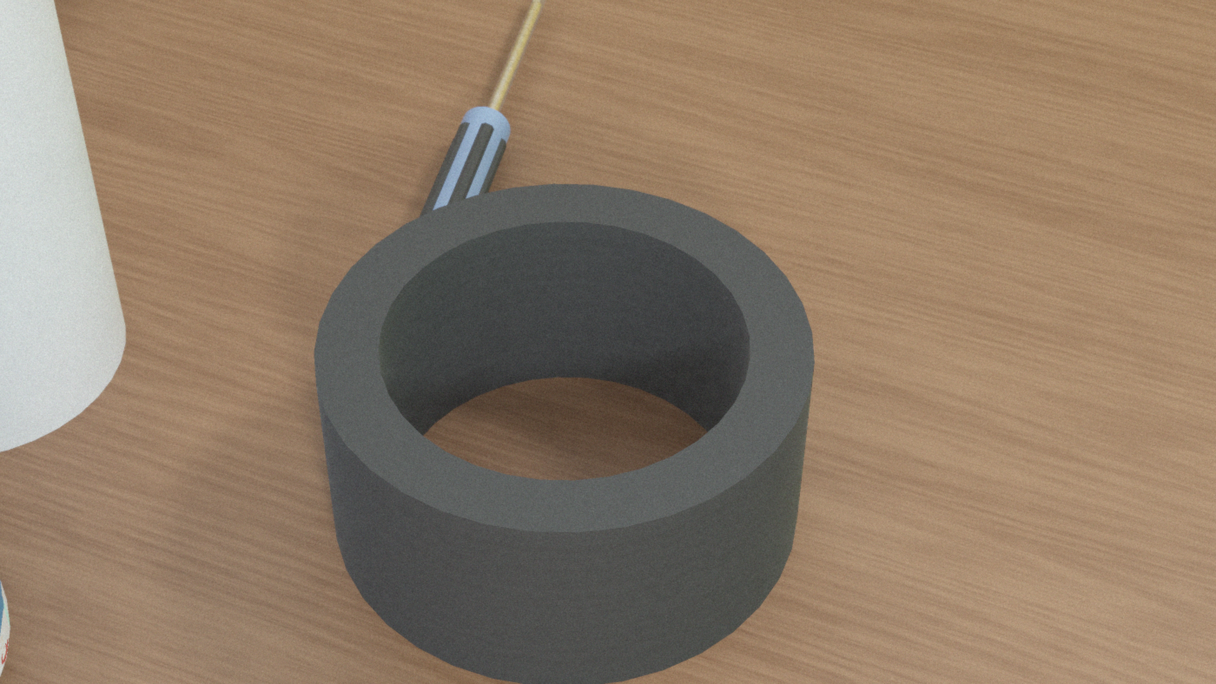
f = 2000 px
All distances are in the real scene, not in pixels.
dist the spot at (x=1077, y=571) to the spot at (x=8, y=362) = 23.6 centimetres
the spot at (x=622, y=601) distance from lens = 38.9 centimetres
the spot at (x=969, y=494) depth = 44.5 centimetres
the spot at (x=493, y=75) depth from viewpoint = 55.5 centimetres
the spot at (x=444, y=371) distance to camera = 45.2 centimetres
3D distance between the spot at (x=551, y=213) and the spot at (x=622, y=601) = 9.4 centimetres
